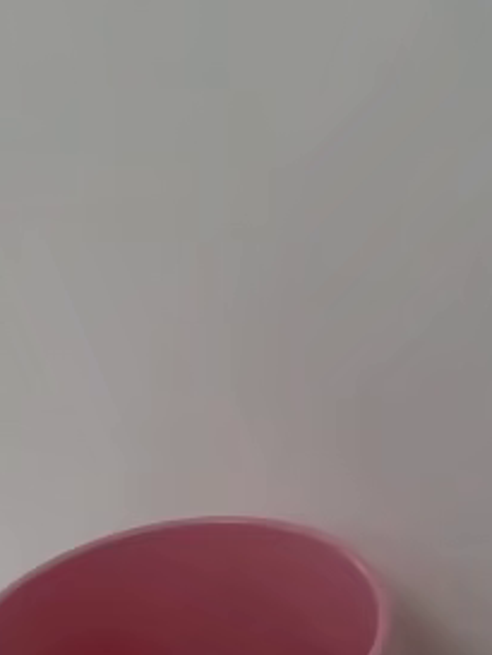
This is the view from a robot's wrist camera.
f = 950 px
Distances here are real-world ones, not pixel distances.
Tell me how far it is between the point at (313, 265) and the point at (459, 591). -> 143 millimeters
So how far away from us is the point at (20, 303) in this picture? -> 569 millimeters
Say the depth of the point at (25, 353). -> 584 millimeters
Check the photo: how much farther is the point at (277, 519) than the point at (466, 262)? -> 84 millimeters
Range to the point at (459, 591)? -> 370 millimeters
